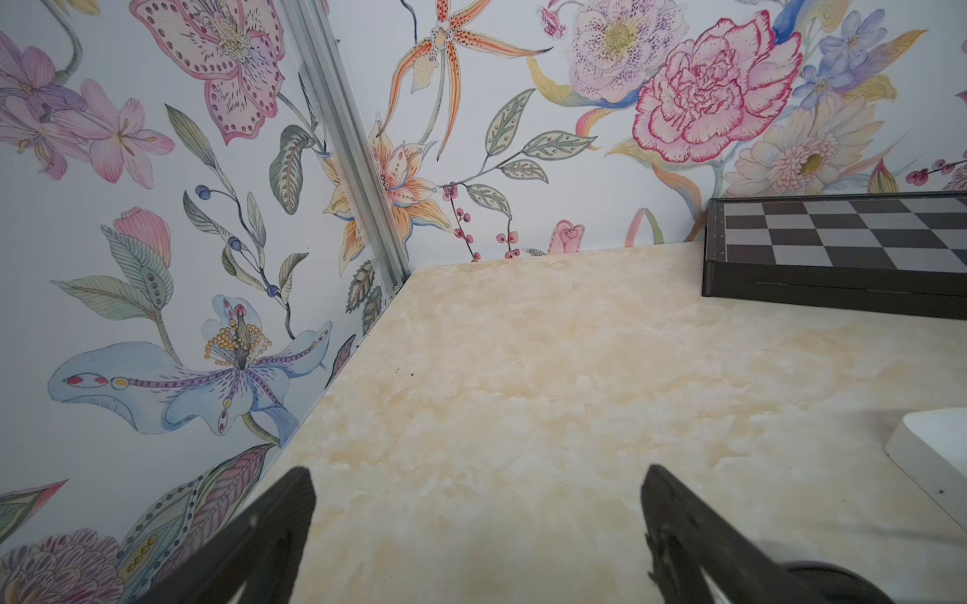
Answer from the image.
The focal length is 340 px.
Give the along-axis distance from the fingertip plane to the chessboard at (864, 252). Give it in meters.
approx. 0.203 m
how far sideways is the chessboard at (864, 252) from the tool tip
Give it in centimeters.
32.0 cm right
